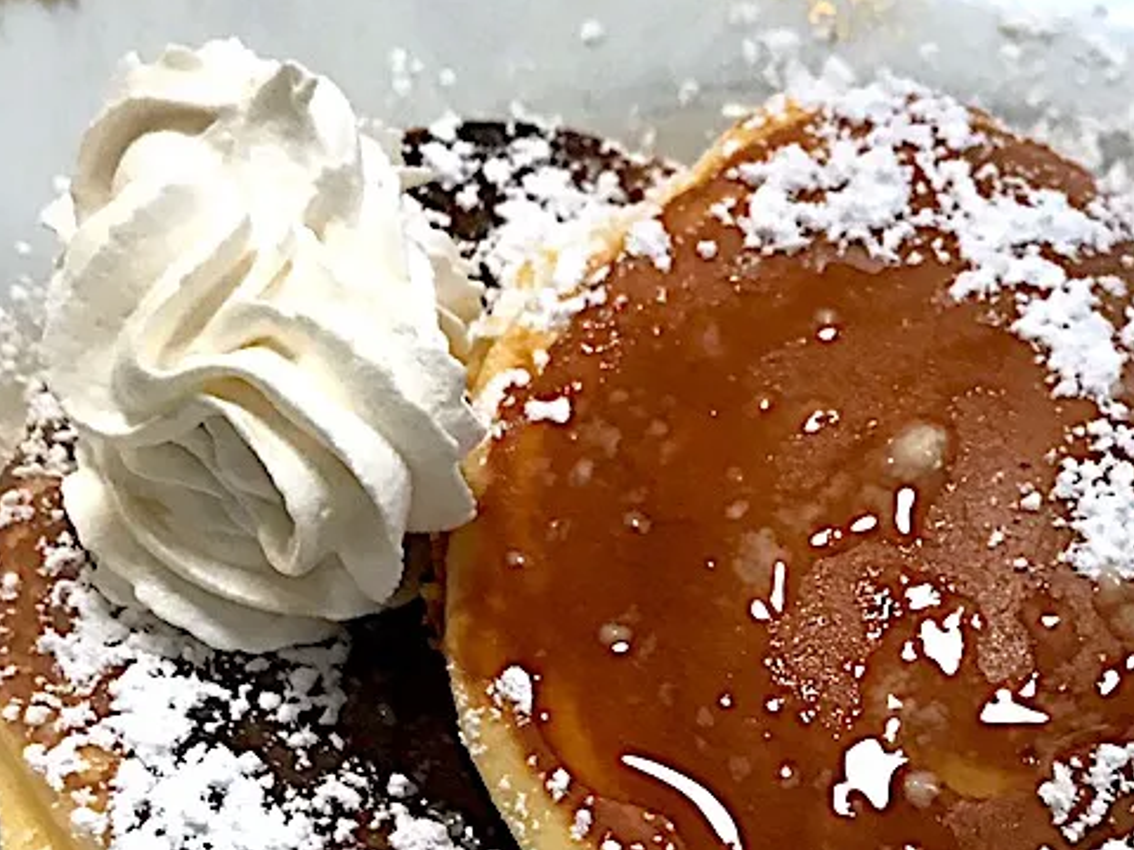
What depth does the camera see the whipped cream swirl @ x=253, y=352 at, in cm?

24.4 centimeters

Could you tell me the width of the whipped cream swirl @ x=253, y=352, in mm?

36 millimeters

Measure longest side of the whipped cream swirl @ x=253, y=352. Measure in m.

0.052 meters

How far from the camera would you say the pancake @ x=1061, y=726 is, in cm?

24.5 centimeters

